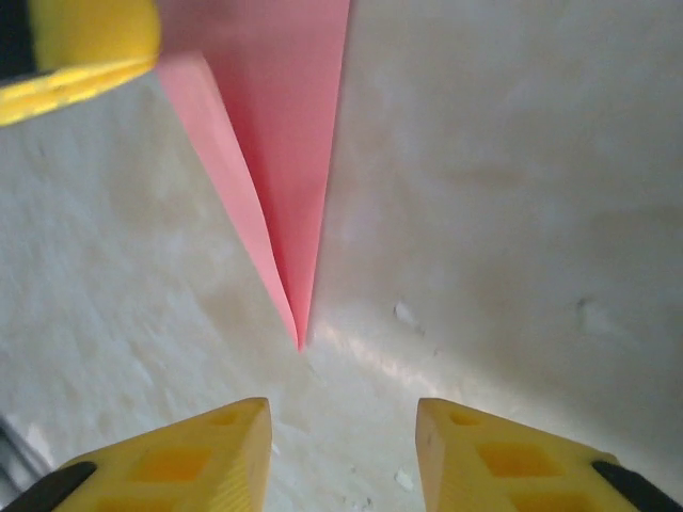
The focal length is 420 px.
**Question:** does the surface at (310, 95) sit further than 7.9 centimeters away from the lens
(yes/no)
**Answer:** yes

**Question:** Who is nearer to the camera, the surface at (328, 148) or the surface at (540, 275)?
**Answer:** the surface at (540, 275)

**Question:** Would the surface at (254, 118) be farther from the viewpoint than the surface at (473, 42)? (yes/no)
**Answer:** yes

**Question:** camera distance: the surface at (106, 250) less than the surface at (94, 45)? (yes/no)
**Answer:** no

